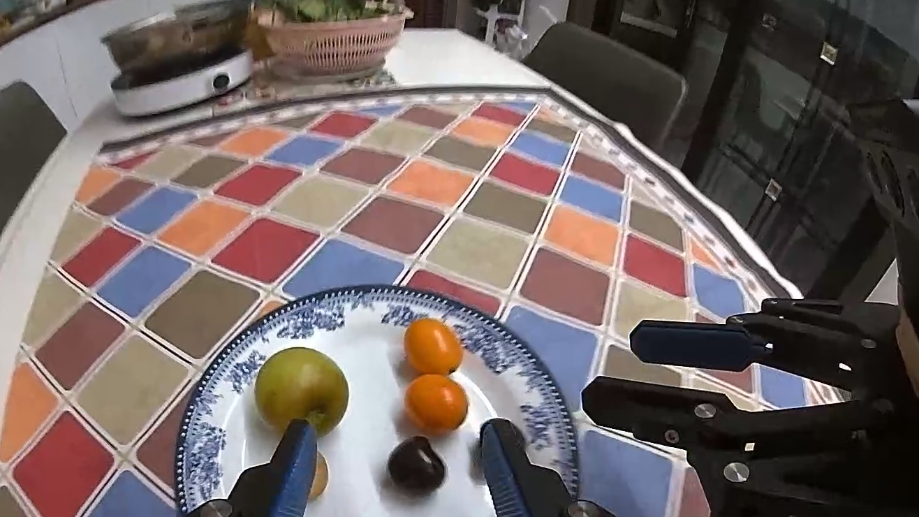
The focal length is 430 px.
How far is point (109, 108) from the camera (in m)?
0.594
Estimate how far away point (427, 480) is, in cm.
19.5
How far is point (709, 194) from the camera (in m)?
1.169
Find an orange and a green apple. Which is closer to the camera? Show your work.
Orange: pixel (433, 349), depth: about 23.8 cm
Green apple: pixel (301, 381), depth: about 20.0 cm
Compare the depths: 20.0 < 23.8
Closer to the camera: green apple
